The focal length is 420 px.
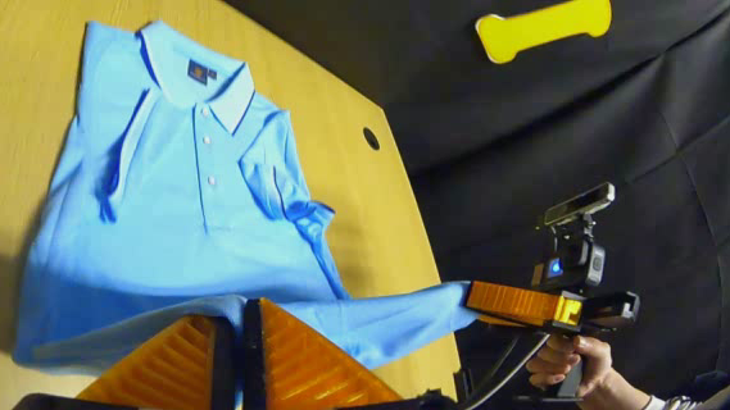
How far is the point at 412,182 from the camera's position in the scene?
1.119 metres

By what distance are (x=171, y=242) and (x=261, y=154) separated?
0.185 metres

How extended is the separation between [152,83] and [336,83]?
0.453 meters

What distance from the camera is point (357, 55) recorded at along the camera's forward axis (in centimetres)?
68.1

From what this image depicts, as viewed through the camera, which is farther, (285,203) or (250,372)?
(285,203)

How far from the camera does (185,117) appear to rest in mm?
367

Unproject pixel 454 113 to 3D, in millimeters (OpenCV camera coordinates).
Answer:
(224, -236, 956)

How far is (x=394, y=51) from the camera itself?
0.688m

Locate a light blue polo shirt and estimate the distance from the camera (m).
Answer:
(181,203), 0.326 m

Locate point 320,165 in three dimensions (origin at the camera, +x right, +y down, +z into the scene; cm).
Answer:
(-6.3, -6.2, 57.2)

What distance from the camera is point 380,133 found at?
85.4 cm

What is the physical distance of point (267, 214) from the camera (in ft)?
1.383

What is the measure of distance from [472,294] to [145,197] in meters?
0.273

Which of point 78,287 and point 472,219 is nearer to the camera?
point 78,287

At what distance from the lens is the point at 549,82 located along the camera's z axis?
873 mm

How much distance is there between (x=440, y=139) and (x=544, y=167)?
0.287 meters

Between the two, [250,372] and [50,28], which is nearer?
[250,372]

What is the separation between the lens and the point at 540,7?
0.617m
